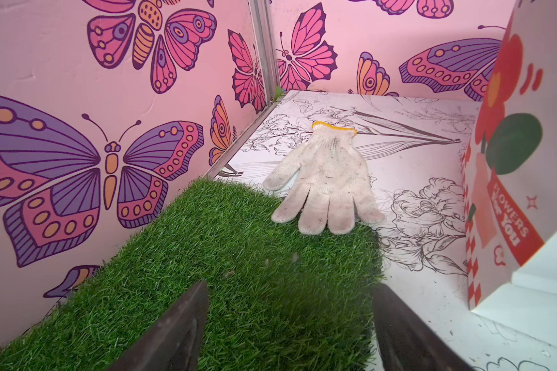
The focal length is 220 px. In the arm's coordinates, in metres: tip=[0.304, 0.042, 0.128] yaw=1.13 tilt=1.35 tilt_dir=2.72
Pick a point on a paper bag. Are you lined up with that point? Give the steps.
Paper bag: at (536, 149)
Spot straight below the gripper: (302, 365)
Offset right in the image ~ 0.145 m
Offset up in the image ~ 0.061 m
Image right, in the arm's axes = (cos(yaw), sin(yaw)) = (cos(1.13), sin(1.13)) = (0.427, 0.904)
Image up, in the arm's axes = (-sin(yaw), cos(yaw)) = (-0.904, 0.427)
Move = offset right * image right + offset up * image up = 0.145 * (0.427, 0.904) + 0.061 * (-0.904, 0.427) = (0.007, 0.157) m
New position = tip + move = (0.304, 0.042) + (0.007, 0.157) = (0.311, 0.199) m
Length of the move = sqrt(0.007**2 + 0.157**2) = 0.157 m
Lined up (within 0.02 m)? 0.157 >= 0.02, so no
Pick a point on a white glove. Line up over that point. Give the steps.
White glove: at (327, 183)
Spot straight below the gripper: (302, 365)
Offset right in the image ~ 0.044 m
Offset up in the image ~ 0.176 m
Image right, in the arm's axes = (cos(yaw), sin(yaw)) = (cos(1.13), sin(1.13)) = (0.427, 0.904)
Image up, in the arm's axes = (-sin(yaw), cos(yaw)) = (-0.904, 0.427)
Move = offset right * image right + offset up * image up = 0.044 * (0.427, 0.904) + 0.176 * (-0.904, 0.427) = (-0.140, 0.115) m
New position = tip + move = (0.304, 0.042) + (-0.140, 0.115) = (0.164, 0.157) m
Length of the move = sqrt((-0.140)**2 + 0.115**2) = 0.181 m
Lined up to begin with (within 0.02 m)? 0.181 >= 0.02, so no
